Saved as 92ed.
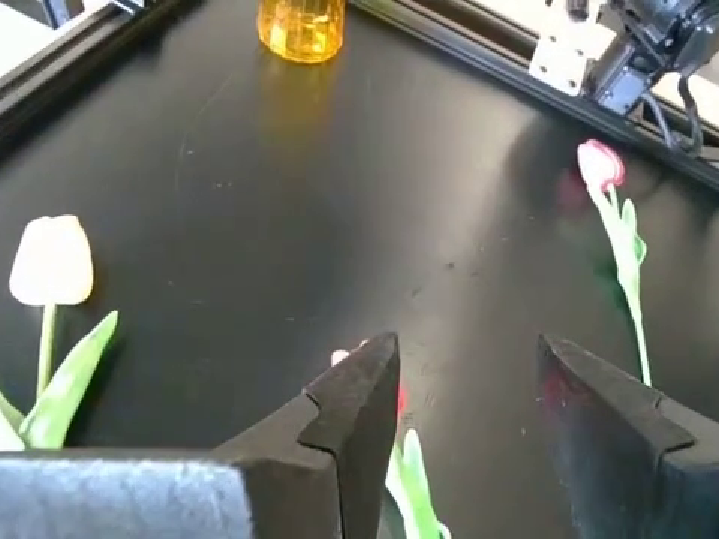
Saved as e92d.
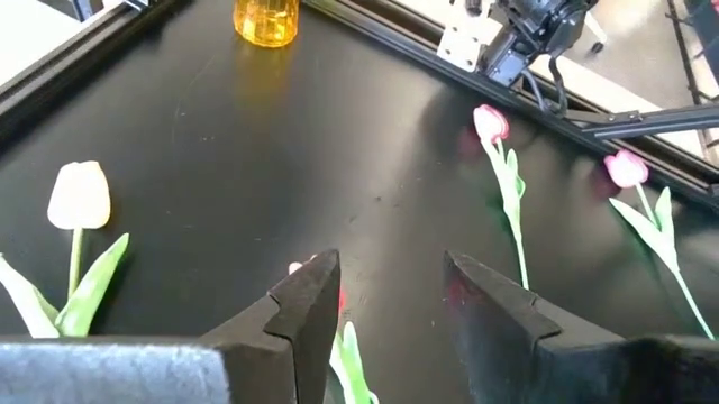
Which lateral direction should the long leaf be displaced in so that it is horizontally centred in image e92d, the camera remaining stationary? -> Right
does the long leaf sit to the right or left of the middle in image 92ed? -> Left
